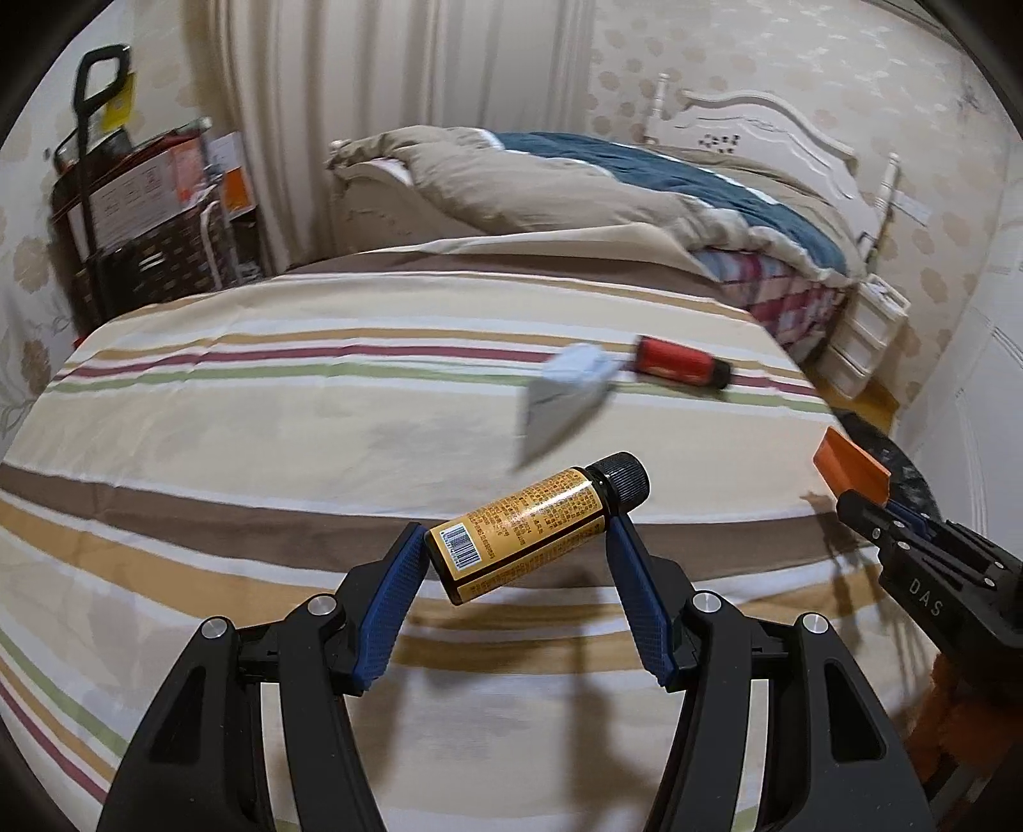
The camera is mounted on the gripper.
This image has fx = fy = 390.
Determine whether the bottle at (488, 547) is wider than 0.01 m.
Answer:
yep
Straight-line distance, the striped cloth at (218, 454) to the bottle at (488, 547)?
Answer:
0.169 m
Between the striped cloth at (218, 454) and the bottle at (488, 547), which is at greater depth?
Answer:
the striped cloth
